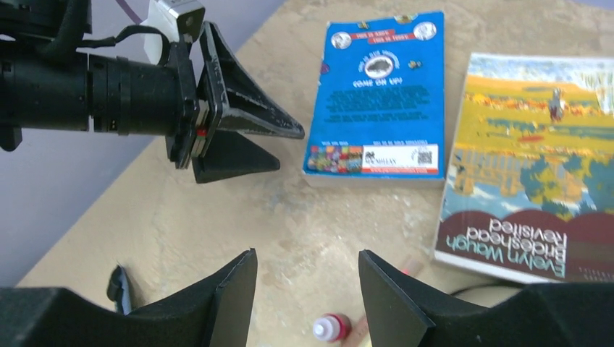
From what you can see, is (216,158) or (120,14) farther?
(120,14)

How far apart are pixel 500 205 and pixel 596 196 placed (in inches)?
2.47

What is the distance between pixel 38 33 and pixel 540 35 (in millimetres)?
420

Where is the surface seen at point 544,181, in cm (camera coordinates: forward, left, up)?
(24.0, -17.9, -0.3)

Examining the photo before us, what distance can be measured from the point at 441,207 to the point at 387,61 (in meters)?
0.172

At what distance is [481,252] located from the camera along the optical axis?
0.235 m

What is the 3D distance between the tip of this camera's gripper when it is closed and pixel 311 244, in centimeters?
16.6

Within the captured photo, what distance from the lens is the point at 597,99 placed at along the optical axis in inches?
9.84

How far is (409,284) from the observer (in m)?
0.093

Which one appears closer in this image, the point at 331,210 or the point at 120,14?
the point at 331,210

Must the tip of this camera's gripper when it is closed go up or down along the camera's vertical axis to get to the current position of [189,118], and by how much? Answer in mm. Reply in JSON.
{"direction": "up", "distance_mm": 80}

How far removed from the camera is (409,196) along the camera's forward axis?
0.964ft

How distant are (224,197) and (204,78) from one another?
0.159 metres

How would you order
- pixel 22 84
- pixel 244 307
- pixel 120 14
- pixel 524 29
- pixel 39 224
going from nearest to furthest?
1. pixel 244 307
2. pixel 22 84
3. pixel 524 29
4. pixel 120 14
5. pixel 39 224

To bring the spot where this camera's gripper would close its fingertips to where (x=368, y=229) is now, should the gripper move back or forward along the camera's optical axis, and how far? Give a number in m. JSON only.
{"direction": "forward", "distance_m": 0.149}

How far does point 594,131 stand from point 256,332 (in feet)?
1.090

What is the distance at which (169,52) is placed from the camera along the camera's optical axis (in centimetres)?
26.5

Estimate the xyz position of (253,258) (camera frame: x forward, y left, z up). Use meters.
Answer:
(0.126, 0.024, -0.033)

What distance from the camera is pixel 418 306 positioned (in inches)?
2.84

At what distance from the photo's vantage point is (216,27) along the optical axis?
0.269m

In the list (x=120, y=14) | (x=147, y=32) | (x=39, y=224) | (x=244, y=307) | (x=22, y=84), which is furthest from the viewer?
(x=39, y=224)

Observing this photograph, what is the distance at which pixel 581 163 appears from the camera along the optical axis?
9.30 inches

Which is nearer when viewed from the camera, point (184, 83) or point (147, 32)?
point (184, 83)

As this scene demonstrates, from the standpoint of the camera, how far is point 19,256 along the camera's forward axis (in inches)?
16.97

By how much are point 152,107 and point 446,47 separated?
0.994 ft

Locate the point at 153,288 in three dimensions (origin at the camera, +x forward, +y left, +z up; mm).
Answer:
(352, 179, -125)

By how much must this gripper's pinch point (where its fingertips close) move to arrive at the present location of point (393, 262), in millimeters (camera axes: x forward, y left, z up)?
(131, -74, -39)
